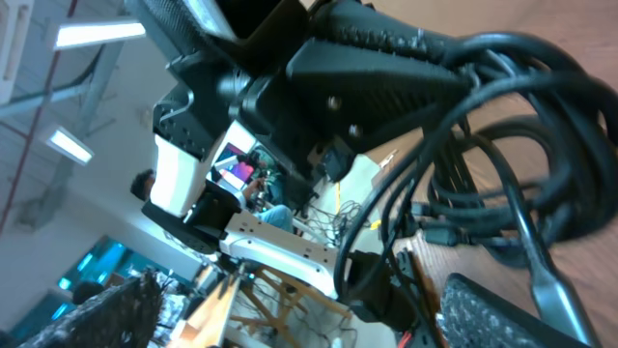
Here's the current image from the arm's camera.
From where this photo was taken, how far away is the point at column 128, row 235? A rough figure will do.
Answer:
Approximately 446 centimeters.
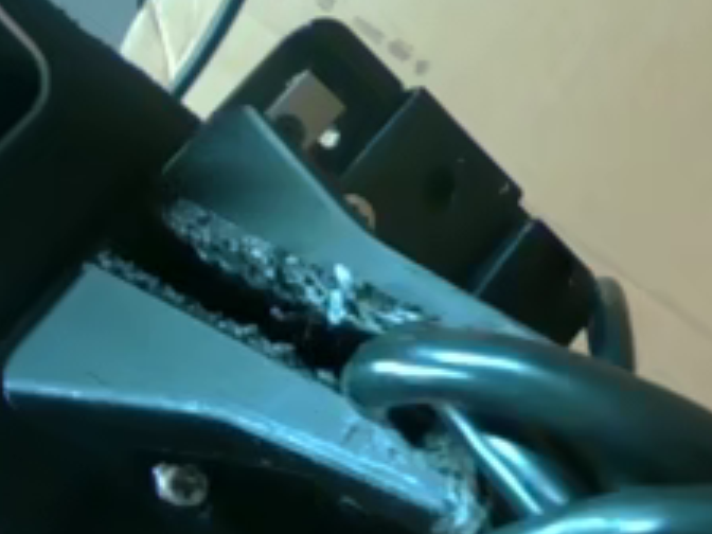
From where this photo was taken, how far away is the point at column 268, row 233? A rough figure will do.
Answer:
Approximately 13 centimeters.
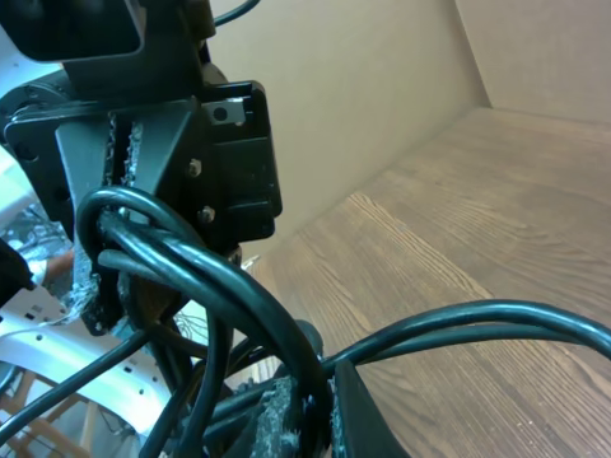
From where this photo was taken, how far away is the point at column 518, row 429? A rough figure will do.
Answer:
Approximately 40 centimeters.
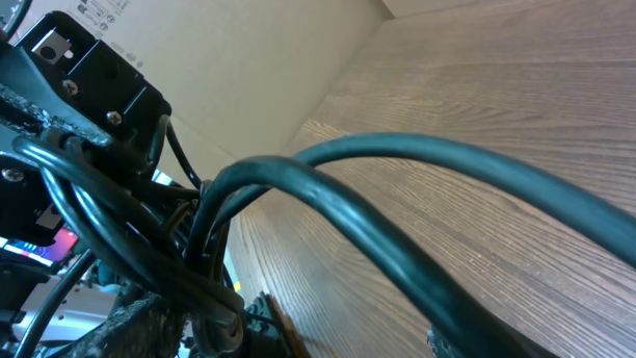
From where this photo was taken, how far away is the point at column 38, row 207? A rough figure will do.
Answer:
Approximately 16 centimeters.
